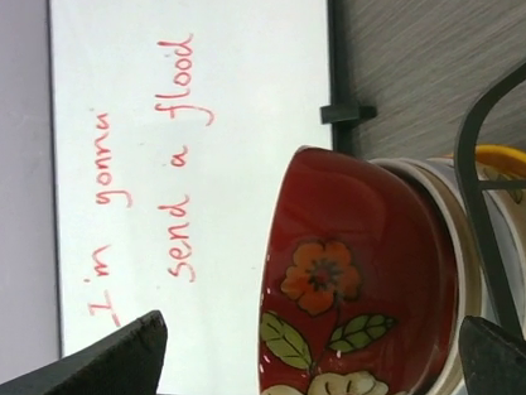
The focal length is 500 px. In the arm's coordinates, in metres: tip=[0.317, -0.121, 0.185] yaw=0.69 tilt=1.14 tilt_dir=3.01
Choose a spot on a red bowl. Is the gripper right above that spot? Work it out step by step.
Red bowl: at (360, 274)
Where the gripper would land: (347, 323)
Offset right in the picture ≈ -0.001 m
Offset up in the picture ≈ 0.015 m
Picture right, in the arm's axes = (cos(yaw), sin(yaw)) = (cos(0.69), sin(0.69)) = (0.771, 0.637)
Picture up, in the arm's axes = (-sin(yaw), cos(yaw)) = (-0.637, 0.771)
Move = offset right × picture right + offset up × picture up = -0.001 × (0.771, 0.637) + 0.015 × (-0.637, 0.771) = (-0.010, 0.011) m
Target = tip + move = (0.317, -0.121) + (-0.010, 0.011) = (0.307, -0.110) m
Length of the move = √((-0.010)² + 0.011²) = 0.015 m
Lined up (within 0.02 m)? 0.015 < 0.02, so yes
